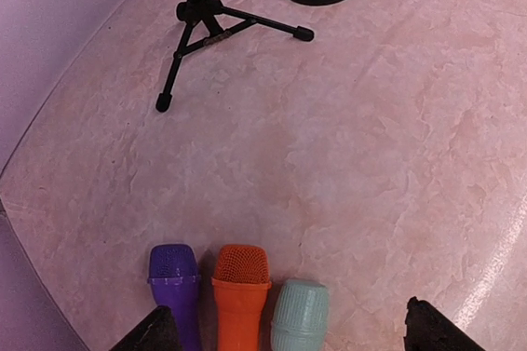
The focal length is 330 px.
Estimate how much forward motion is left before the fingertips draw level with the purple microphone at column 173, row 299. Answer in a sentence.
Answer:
Depth-wise, along the approach, the purple microphone at column 173, row 299 lies in front of the fingers by 111 millimeters.
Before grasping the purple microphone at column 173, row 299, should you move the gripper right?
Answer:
No.
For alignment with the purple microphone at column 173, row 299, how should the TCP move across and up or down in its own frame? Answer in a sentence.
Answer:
The sideways and vertical offset from the gripper's axis to the purple microphone at column 173, row 299 is 97 millimeters to the left and 128 millimeters down.
